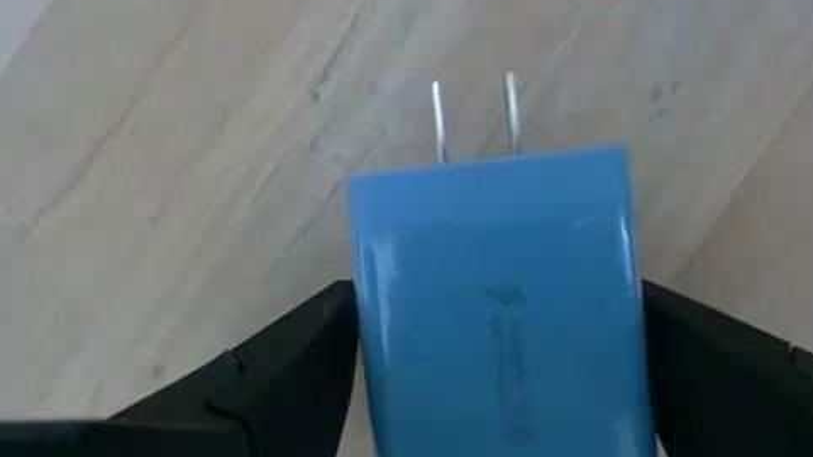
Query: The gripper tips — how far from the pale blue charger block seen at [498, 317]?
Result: 1 inch
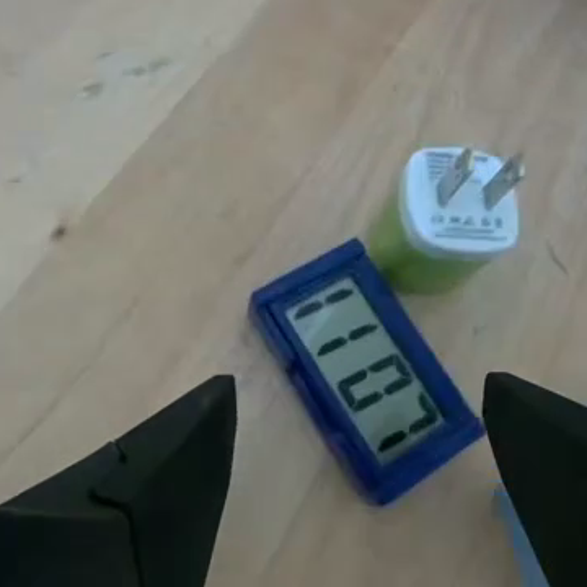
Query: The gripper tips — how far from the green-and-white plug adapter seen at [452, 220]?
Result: 2 inches
